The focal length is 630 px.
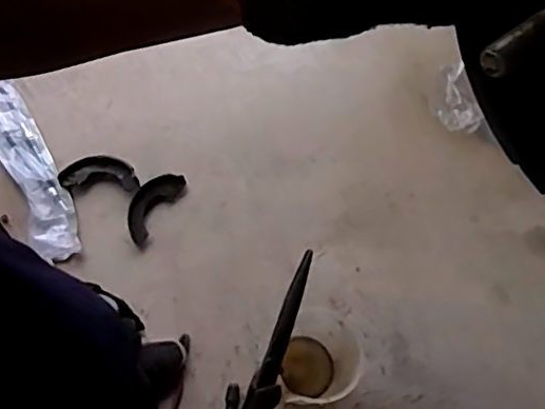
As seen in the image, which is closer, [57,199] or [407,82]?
[57,199]

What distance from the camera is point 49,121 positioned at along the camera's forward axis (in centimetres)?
168.0

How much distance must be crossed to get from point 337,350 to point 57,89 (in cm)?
101.6

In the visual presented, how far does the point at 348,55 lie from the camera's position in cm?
177.6

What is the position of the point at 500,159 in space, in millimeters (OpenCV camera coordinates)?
(607, -121, 1711)

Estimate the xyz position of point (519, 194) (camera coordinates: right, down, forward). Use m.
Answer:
(0.649, -0.027, 1.694)

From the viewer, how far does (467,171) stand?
67.49 inches

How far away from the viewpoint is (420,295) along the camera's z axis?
1.587m

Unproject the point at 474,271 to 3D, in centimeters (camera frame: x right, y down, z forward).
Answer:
(50.9, 16.8, 162.0)

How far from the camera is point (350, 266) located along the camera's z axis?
1.591 meters

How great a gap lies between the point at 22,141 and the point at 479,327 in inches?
49.19

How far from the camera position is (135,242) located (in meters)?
1.561

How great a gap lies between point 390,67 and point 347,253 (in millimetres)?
557

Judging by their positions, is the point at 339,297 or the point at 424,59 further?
the point at 424,59

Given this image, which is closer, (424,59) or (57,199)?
(57,199)

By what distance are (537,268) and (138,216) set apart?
39.91 inches

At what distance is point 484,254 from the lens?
163.9 centimetres

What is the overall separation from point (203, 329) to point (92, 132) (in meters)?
0.619

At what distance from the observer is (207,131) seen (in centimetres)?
169.4

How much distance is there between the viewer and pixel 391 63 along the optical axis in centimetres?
178.6

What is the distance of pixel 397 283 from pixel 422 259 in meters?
0.091
